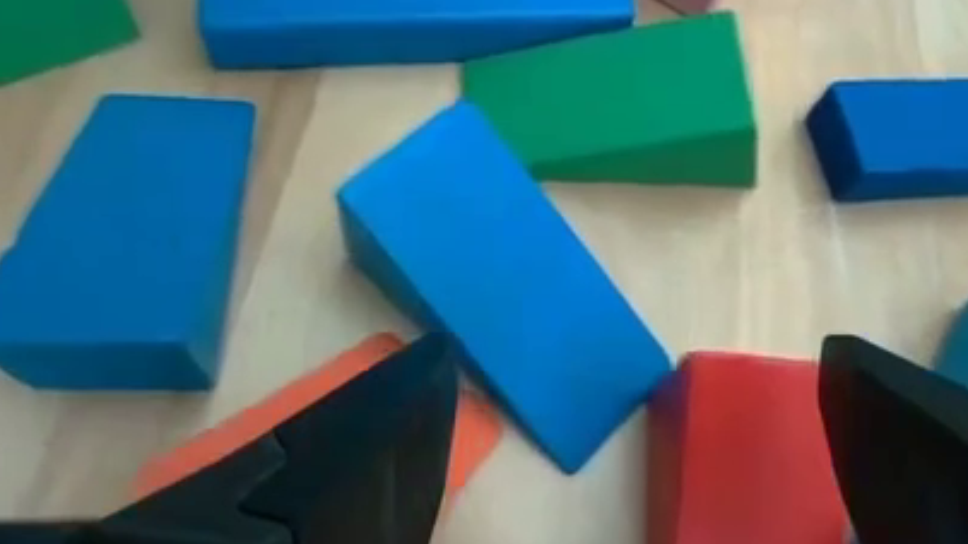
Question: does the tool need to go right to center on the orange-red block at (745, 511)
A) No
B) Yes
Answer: B

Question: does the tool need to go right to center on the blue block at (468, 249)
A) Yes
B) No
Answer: B

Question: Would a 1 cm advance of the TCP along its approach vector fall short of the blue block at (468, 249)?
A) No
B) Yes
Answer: B

